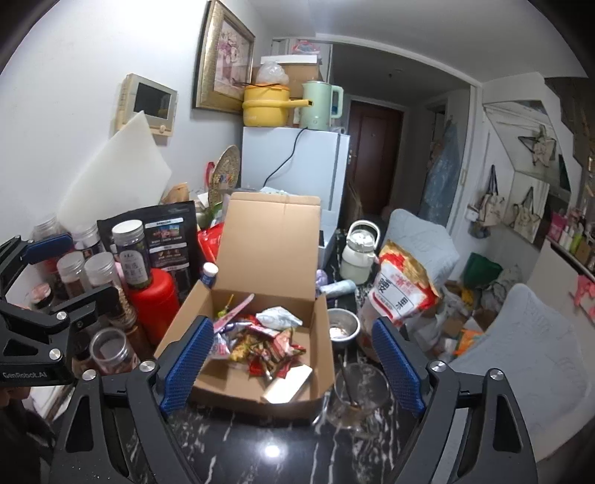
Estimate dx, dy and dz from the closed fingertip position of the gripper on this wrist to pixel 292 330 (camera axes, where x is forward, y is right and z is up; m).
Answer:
(0.290, -0.002, -0.108)

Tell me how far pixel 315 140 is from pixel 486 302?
1.80 meters

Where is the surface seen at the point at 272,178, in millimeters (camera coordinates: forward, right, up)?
(1067, -101, 366)

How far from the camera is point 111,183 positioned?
0.39 meters

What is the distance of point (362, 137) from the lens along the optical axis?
10.887 feet

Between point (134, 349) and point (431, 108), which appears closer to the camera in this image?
point (134, 349)

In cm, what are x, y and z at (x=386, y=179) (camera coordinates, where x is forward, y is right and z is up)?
(353.0, 158.3, 127.3)

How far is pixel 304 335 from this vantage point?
50.4 centimetres

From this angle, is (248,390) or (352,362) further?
(352,362)

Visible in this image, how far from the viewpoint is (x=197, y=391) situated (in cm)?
28.9

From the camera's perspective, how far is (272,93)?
833mm

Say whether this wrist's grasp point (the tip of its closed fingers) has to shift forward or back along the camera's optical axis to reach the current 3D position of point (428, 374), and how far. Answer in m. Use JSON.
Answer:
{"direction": "back", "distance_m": 0.062}

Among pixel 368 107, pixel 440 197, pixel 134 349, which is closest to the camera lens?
pixel 134 349

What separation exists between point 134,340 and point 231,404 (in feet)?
0.74

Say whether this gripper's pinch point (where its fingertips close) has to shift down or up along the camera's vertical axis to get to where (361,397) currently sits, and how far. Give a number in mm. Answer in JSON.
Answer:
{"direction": "down", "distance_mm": 181}

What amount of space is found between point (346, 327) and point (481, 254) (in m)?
2.04

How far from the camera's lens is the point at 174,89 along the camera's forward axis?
50.1 centimetres

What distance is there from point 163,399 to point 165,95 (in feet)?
2.41

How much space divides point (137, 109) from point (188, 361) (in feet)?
2.04

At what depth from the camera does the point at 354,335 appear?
0.44m

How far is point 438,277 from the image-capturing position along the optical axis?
0.56 metres

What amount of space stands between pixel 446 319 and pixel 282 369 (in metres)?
1.51

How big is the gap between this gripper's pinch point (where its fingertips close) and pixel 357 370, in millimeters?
261

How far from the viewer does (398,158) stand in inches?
128.60

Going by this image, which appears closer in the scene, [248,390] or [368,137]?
[248,390]

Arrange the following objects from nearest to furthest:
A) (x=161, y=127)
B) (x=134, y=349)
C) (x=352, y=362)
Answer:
(x=134, y=349) → (x=352, y=362) → (x=161, y=127)

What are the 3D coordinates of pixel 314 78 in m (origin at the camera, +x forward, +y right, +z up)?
(0.931, 0.110, 0.912)
